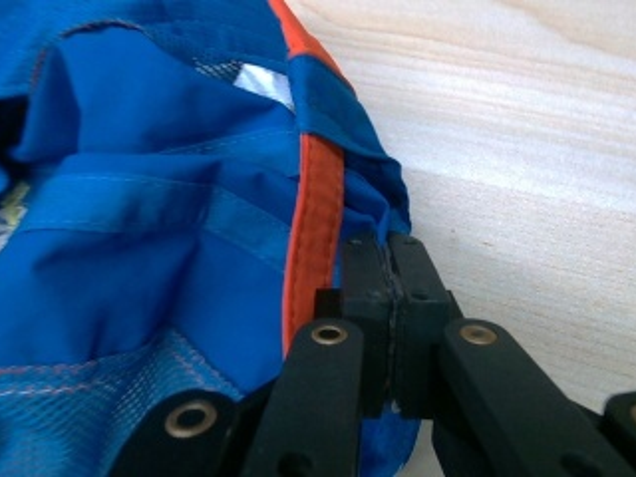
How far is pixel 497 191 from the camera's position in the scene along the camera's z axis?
0.121 meters

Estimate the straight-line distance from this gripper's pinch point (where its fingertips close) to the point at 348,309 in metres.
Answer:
0.035

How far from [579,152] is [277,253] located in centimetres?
9.0

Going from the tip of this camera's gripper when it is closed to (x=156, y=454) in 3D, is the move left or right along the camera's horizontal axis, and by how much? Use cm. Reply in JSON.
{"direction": "left", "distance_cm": 3.3}

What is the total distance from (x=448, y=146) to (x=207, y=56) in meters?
0.084

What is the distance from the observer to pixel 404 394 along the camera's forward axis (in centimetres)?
7.8

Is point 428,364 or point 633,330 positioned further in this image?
point 633,330

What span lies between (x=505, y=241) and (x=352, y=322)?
0.062m

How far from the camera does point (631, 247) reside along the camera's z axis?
0.109m

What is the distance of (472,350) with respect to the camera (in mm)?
66

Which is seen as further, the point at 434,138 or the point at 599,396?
the point at 434,138

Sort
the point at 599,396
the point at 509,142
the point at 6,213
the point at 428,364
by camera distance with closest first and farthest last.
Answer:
the point at 428,364 → the point at 599,396 → the point at 509,142 → the point at 6,213

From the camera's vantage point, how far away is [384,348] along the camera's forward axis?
0.260 feet

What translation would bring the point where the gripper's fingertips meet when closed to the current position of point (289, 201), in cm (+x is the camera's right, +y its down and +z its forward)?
(-2.2, -1.6, 0.1)

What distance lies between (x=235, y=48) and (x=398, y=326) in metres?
0.112

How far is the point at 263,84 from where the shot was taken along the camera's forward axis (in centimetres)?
13.7

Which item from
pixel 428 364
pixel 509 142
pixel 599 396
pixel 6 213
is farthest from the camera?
pixel 6 213

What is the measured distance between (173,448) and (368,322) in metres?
0.038

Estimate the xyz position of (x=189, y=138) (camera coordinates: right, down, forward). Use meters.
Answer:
(-0.040, -0.031, 0.136)

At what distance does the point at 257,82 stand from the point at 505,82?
0.254 ft

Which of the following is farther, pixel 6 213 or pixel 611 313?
pixel 6 213

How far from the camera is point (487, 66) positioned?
13.3cm

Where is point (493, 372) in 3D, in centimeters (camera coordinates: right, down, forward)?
(2.5, 1.9, 6.0)

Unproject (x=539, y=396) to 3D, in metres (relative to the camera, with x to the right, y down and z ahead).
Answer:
(0.029, 0.021, 0.055)

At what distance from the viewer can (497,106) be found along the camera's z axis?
128mm

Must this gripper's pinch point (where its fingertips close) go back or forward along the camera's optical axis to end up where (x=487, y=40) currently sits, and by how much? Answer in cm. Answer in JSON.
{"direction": "forward", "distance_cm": 2.3}

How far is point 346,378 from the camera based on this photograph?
61 millimetres
